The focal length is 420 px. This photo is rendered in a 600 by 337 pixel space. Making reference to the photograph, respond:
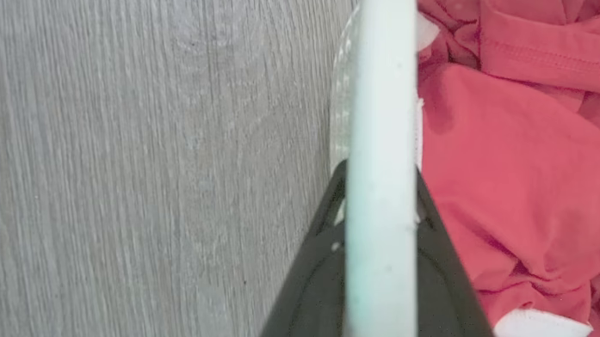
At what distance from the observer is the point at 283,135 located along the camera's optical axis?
24.9 centimetres

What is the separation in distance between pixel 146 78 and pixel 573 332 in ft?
0.808

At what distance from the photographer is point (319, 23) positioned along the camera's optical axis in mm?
245

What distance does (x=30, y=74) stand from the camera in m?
0.233

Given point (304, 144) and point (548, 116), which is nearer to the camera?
point (548, 116)

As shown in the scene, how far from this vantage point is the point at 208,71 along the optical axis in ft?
0.791

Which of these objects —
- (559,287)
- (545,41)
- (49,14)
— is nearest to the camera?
(545,41)

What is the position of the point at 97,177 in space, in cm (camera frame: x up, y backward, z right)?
(-0.3, -24.1, -10.2)

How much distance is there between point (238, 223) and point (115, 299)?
0.071m

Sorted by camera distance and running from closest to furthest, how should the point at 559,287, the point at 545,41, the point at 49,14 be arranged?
1. the point at 545,41
2. the point at 559,287
3. the point at 49,14

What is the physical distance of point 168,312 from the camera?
0.827 ft

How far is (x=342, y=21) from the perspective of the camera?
0.245 meters

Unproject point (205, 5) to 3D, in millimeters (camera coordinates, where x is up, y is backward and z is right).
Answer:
(90, -238, -52)

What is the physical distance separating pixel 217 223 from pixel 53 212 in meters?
0.078

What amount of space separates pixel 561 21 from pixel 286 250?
0.623 ft

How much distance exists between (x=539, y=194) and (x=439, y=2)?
9.5 centimetres

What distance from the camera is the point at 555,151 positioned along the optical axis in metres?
0.162

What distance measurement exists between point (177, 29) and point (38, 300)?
154mm

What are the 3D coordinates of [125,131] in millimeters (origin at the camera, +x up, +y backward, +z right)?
(20, -240, -89)

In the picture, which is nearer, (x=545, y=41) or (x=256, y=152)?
(x=545, y=41)

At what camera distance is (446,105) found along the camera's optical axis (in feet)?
0.536

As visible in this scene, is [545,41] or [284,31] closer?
[545,41]

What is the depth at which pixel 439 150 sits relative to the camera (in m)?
0.161
